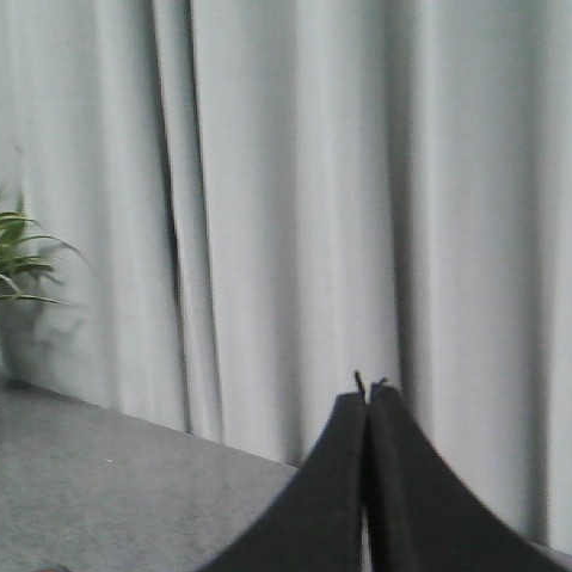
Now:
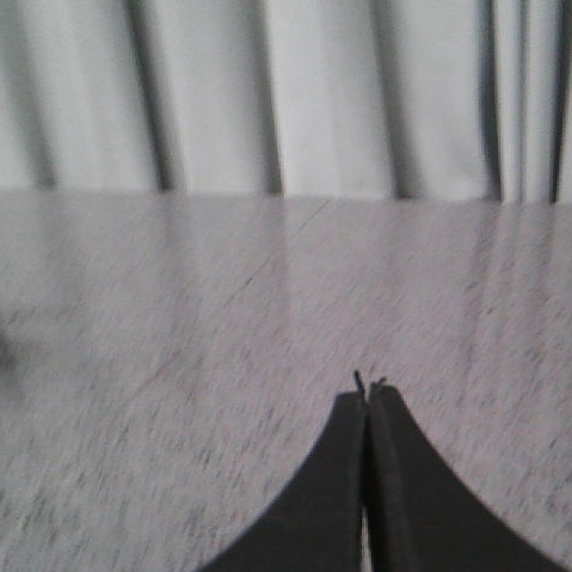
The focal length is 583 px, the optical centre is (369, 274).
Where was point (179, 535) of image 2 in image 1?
out of view
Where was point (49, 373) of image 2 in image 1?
out of view
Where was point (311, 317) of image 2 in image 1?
out of view
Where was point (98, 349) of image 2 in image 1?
out of view
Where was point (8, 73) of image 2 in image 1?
[285, 354]
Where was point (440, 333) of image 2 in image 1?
out of view
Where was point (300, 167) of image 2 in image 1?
out of view
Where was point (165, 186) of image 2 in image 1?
hidden
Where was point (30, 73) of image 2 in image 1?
[303, 351]
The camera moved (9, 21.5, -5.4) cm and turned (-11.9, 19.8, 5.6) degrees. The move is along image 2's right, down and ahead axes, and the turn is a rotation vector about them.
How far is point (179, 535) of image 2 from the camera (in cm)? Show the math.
Same point in image 1: out of view, so can't triangulate
Depth by eye ≈ 22.0 cm
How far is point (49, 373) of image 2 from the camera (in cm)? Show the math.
Same point in image 1: out of view, so can't triangulate
Depth by eye ≈ 32.6 cm
